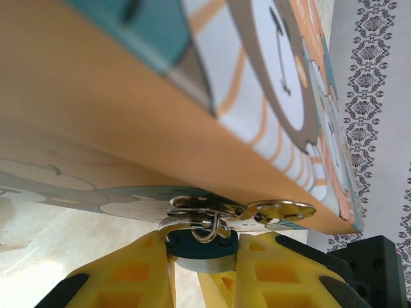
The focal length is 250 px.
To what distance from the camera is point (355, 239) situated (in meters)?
0.586

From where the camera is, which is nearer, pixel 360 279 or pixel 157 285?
pixel 157 285

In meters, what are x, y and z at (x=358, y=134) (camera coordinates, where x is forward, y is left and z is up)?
(0.570, -0.358, 0.049)

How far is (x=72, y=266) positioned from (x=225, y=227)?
92 mm

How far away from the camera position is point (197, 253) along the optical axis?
0.081m

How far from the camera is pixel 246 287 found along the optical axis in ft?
0.197

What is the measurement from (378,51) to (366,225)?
38.6 cm

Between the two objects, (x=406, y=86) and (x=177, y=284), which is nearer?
(x=177, y=284)

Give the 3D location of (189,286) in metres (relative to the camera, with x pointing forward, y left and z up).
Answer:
(0.216, 0.010, -0.112)

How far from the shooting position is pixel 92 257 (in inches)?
5.39

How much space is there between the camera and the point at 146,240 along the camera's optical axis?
85 mm

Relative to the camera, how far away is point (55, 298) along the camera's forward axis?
5.5cm

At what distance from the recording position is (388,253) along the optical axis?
0.132m

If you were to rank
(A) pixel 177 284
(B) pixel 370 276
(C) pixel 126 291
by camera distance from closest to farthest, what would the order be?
(C) pixel 126 291
(B) pixel 370 276
(A) pixel 177 284

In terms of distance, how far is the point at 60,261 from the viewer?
123mm

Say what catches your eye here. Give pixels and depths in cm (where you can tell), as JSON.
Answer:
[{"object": "shiny wire shackle", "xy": [210, 228]}, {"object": "padlock", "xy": [187, 242], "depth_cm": 8.3}]

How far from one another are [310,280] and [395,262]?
0.351ft

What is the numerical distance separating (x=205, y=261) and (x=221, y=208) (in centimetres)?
2.0
